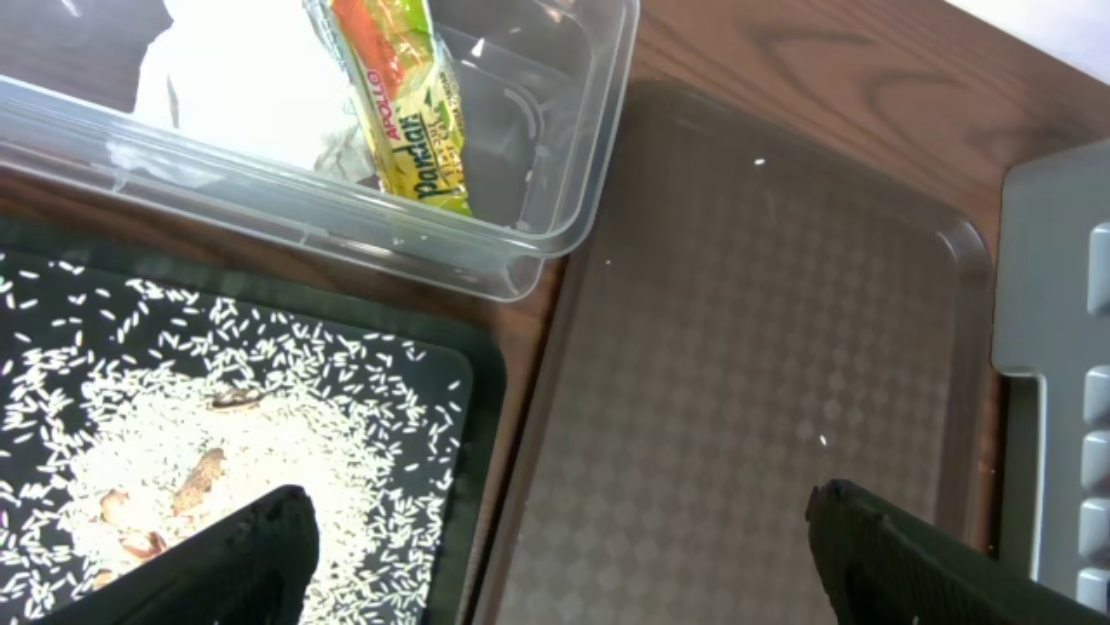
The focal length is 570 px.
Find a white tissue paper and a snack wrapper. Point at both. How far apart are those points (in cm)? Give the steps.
White tissue paper: at (245, 85), depth ≈ 26.8 cm
Snack wrapper: at (394, 54), depth ≈ 26.2 cm
Difference across the image ≈ 7.5 cm
Depth difference = 26.8 − 26.2 = 0.6 cm
Distance = √(difference across the image² + depth difference²) = √(7.5² + 0.6²) = 7.5 cm
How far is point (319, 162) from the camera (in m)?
0.274
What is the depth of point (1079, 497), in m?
0.334
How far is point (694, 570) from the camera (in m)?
0.318
